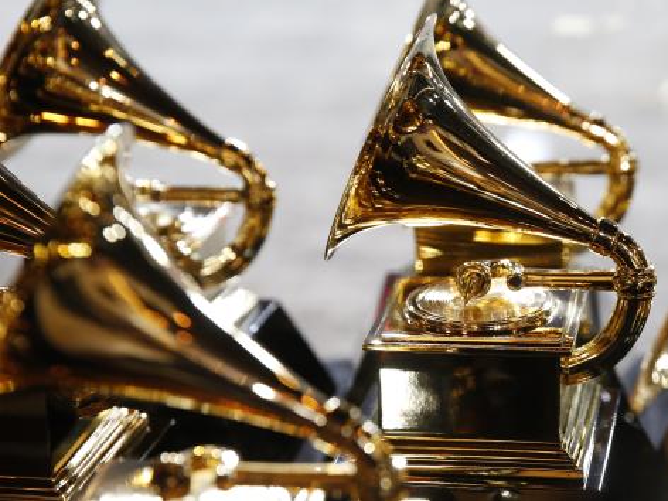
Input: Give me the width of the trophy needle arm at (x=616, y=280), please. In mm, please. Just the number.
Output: 91
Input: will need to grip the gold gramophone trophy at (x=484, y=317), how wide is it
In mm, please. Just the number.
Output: 133
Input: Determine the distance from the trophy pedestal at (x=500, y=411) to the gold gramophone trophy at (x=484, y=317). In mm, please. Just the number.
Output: 44
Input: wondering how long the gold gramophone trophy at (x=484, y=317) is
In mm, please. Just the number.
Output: 218
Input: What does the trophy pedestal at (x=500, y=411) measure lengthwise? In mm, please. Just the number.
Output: 144
